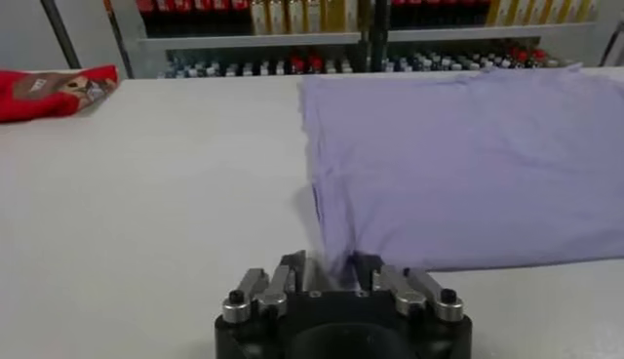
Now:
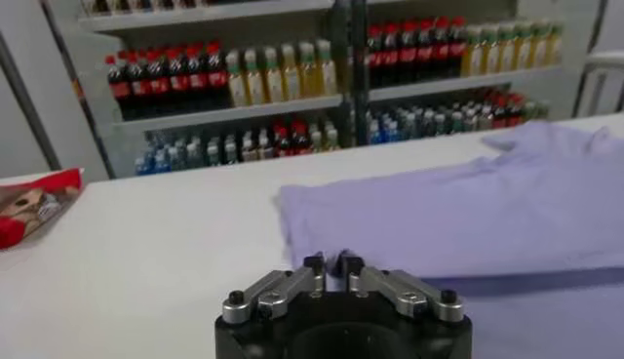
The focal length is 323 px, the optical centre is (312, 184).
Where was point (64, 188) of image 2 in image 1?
[105, 80]
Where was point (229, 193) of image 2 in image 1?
[242, 96]
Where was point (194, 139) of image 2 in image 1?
[213, 64]
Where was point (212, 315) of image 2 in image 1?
[222, 169]
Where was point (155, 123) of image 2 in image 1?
[177, 42]
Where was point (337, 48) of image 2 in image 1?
out of view
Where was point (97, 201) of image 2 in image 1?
[131, 93]
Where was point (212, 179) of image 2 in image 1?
[228, 86]
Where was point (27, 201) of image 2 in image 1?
[77, 84]
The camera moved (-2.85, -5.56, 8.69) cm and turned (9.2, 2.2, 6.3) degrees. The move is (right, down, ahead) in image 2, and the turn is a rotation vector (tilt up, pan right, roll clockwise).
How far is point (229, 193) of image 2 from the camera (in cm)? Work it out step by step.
Match in image 1: (242, 96)
Lens distortion: small
Without the rotation = (242, 96) rotated by (-9.2, -2.2, -6.3) degrees = (225, 158)
Disparity in y = 158 − 193 = -35 px
Pixels from centre = 158 − 184 = -26 px
Depth = (focal length × move down − pixels from centre × move ahead) / disparity = (323 × (-5.56) − (-26) × 8.69) / (-35) = (-1795.88 − (-225.94)) / (-35) = -1569.94 / (-35) = 44.9 cm
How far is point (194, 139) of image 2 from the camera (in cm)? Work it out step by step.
Match in image 1: (213, 64)
Lens distortion: small
Without the rotation = (213, 64) rotated by (-9.2, -2.2, -6.3) degrees = (194, 131)
Disparity in y = 131 − 139 = -8 px, too small to triangulate
Estimated depth ≈ 136.5 cm
